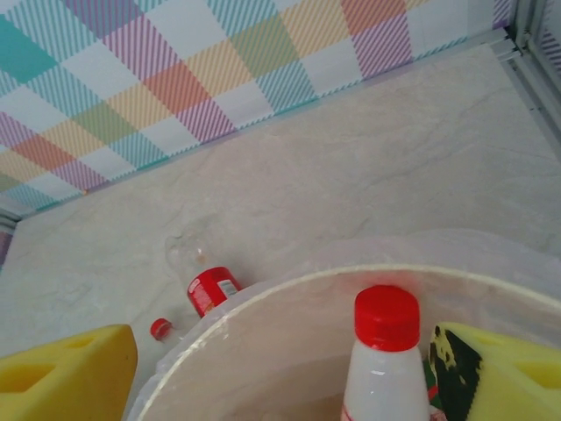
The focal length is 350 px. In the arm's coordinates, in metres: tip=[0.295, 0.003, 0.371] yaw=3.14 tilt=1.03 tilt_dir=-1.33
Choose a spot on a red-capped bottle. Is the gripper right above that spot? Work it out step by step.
Red-capped bottle: pixel (386, 352)
Spot straight below the gripper: (353, 370)
Error right in the picture: about 0.018 m
Error up in the picture: about 0.006 m
Picture right, in the arm's axes = (cos(yaw), sin(yaw)) = (cos(3.14), sin(3.14)) = (-1.000, 0.002)
Picture up, in the arm's axes = (-sin(yaw), cos(yaw)) = (-0.002, -1.000)
Move = error right * picture right + error up * picture up = 0.018 * (-1.000, 0.002) + 0.006 * (-0.002, -1.000) = (-0.018, -0.006) m
Goal = tip + move = (0.295, 0.003) + (-0.018, -0.006) = (0.277, -0.003) m
Length of the move = sqrt((-0.018)^2 + (-0.006)^2) = 0.019 m
Lined up (within 0.02 m)? 0.019 < 0.02, so yes
